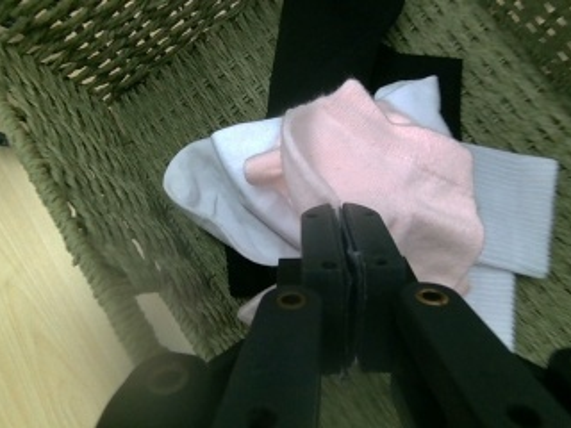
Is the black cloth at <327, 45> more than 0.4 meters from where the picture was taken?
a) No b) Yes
a) No
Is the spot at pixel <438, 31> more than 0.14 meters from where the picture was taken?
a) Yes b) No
a) Yes
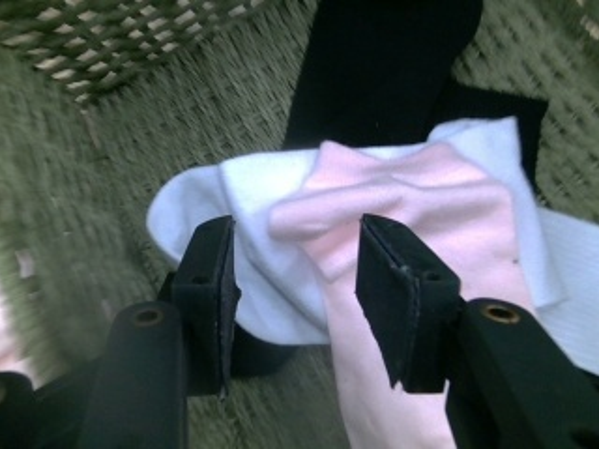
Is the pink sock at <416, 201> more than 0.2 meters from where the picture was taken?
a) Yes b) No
b) No
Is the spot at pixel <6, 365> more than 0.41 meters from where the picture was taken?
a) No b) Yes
a) No
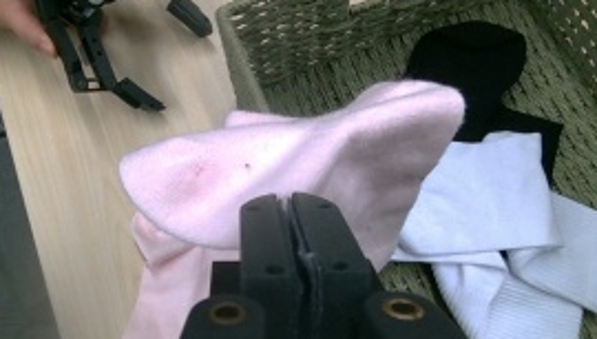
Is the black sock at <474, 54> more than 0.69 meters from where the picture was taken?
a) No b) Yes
a) No
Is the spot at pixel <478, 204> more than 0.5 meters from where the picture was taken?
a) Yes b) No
b) No
